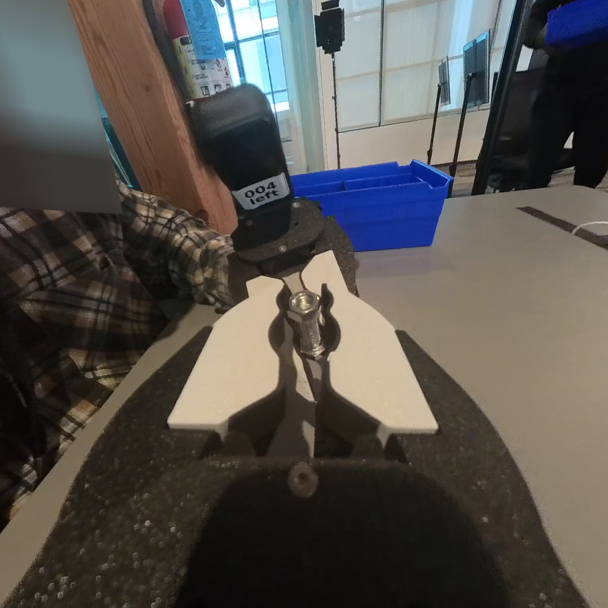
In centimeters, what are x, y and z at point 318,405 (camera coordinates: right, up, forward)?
(1.2, -8.3, 21.0)

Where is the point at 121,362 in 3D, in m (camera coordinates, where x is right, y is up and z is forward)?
(-0.204, -0.065, 0.285)

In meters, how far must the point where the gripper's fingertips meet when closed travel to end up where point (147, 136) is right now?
0.71

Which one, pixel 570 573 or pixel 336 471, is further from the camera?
pixel 570 573

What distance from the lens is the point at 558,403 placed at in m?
0.19

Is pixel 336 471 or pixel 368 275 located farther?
pixel 368 275

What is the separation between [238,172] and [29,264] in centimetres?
22.8

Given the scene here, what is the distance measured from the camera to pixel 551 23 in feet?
3.68

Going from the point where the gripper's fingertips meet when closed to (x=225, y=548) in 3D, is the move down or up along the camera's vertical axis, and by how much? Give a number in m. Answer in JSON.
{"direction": "down", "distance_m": 0.048}

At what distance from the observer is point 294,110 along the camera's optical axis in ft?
13.05

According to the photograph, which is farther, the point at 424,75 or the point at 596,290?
the point at 424,75

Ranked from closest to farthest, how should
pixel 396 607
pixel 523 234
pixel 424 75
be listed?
pixel 396 607
pixel 523 234
pixel 424 75

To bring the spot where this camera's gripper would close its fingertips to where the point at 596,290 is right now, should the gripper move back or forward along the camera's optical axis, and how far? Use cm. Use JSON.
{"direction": "forward", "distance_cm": 13.6}

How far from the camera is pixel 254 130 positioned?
134 millimetres

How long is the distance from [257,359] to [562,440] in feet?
0.71

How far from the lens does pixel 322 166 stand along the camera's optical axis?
4292mm

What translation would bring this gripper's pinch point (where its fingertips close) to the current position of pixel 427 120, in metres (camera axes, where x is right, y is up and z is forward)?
(2.024, 3.005, 4.054)

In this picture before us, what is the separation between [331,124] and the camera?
419.8 centimetres

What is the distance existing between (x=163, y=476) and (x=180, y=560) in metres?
0.02

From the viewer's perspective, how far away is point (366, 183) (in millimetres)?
543

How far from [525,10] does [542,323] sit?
116.5 cm

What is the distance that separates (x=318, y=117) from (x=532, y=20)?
11.006ft

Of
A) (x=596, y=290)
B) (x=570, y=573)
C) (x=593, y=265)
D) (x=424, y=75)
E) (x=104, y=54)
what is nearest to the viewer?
(x=570, y=573)

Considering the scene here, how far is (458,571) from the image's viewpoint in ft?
0.13

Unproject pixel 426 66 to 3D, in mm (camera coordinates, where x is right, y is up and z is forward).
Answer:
(1854, 3609, 3873)

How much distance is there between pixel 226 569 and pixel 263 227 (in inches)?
7.49

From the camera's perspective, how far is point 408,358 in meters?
0.08
